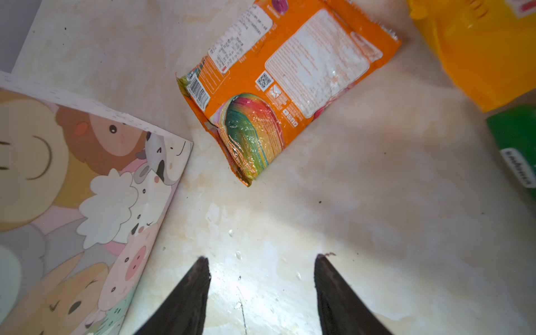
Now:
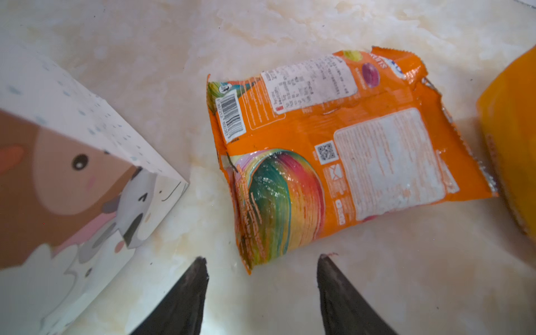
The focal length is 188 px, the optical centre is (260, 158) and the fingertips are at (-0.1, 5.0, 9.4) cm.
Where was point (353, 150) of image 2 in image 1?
[282, 69]
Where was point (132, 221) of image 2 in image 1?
[158, 164]
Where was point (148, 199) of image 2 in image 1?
[163, 151]
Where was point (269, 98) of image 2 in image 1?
[216, 66]
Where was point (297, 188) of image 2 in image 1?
[254, 116]
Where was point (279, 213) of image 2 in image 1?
[251, 140]
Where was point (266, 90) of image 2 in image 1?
[212, 61]
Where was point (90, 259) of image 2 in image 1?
[141, 183]
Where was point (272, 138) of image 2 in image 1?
[226, 92]
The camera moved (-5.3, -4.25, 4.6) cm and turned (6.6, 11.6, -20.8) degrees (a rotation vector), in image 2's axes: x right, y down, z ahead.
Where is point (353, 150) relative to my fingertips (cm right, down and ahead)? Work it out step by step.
Same point in image 1: (282, 69)
Lens distortion: small
Without the rotation = (282, 69) rotated by (-6.6, -11.6, 20.8) degrees = (269, 101)
Shift in x = 269 - 353 = -84 px
Pixels from centre = 269 - 260 = 9 px
Depth = (focal length * move right - pixels from centre * move ahead) / shift = (188 * (-5.3) - 9 * 4.6) / (-84) = (-996.4 - 41.4) / (-84) = -1037.8 / (-84) = 12.4 cm
Right of the camera = (x - centre x) * depth / focal length = (353 - 260) * 12.4 / 188 = 6.1 cm
Down from the camera = (y - centre y) * depth / focal length = (150 - 158) * 12.4 / 188 = -0.5 cm
From the fingertips = (right, down, depth) - fingertips = (6.1, -0.5, 12.4) - (-0.1, 5.0, 9.4) = (6.2, -5.5, 3.0) cm
If I closed now, would that point be between the fingertips? no
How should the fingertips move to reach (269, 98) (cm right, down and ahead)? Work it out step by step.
Same point in image 1: (216, 66)
Lens distortion: small
Without the rotation = (216, 66) rotated by (-6.6, -11.6, 20.8) degrees = (211, 71)
Shift in x = 211 - 269 = -58 px
Pixels from centre = 211 - 260 = -49 px
Depth = (focal length * move right - pixels from centre * move ahead) / shift = (188 * (-5.3) - (-49) * 4.6) / (-58) = (-996.4 - (-225.4)) / (-58) = -771 / (-58) = 13.3 cm
Right of the camera: about 0.6 cm
Down from the camera: about -4.0 cm
From the fingertips = (right, down, depth) - fingertips = (0.6, -4.0, 13.3) - (-0.1, 5.0, 9.4) = (0.7, -9.0, 3.9) cm
If I closed now, would that point be between the fingertips? no
